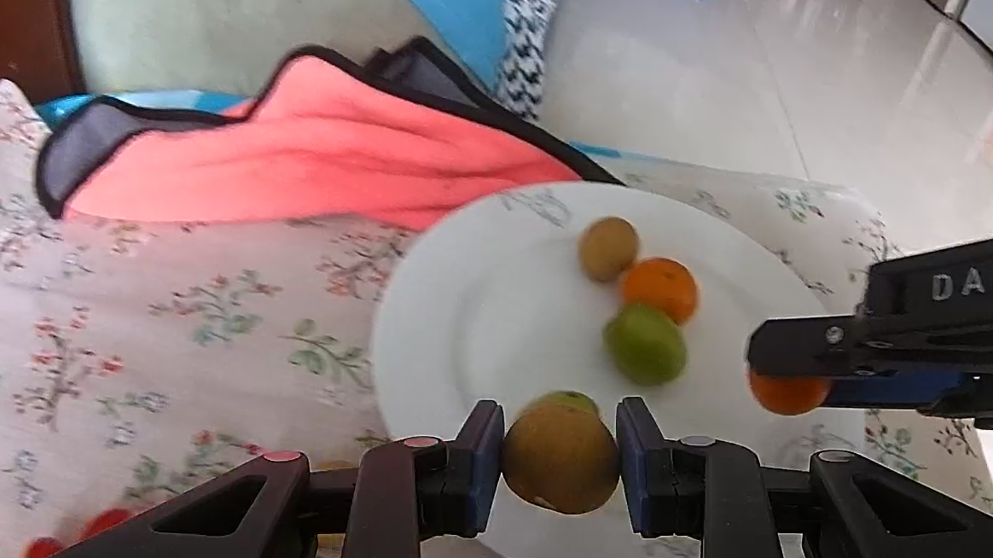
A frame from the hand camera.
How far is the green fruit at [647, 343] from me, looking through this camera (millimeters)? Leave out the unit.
240

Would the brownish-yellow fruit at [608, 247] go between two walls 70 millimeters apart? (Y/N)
Y

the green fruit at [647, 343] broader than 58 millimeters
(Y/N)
N

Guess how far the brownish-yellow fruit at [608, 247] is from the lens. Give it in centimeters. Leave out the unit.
27.7

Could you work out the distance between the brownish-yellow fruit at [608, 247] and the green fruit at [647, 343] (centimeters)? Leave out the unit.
5.4

